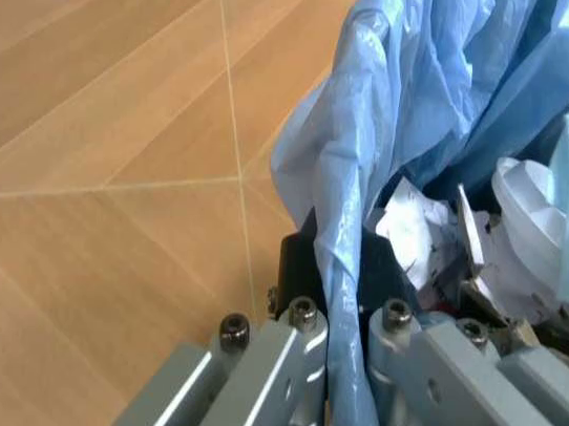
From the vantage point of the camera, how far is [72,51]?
24.32 inches

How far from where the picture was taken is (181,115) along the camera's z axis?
593 mm

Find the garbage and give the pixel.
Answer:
(473,257)

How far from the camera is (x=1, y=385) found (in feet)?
1.28

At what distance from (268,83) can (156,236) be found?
0.31 metres

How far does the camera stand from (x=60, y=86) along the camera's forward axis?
58.1 cm

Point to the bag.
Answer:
(338, 289)

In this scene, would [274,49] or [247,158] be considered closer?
[247,158]

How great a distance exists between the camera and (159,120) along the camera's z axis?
58.1 centimetres

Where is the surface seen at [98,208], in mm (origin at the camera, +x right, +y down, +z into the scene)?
(-265, -5, 497)

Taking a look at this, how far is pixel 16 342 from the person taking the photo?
0.41 meters

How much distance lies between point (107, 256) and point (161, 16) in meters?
0.41

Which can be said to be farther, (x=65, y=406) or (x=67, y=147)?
(x=67, y=147)

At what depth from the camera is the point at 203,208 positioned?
522 mm

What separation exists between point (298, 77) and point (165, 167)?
297 millimetres

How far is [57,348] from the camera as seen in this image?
0.41 metres

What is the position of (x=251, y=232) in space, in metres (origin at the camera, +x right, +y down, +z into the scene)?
(-0.049, 0.022, 0.517)

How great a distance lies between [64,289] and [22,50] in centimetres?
36.1

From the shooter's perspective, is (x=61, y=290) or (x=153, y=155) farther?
(x=153, y=155)
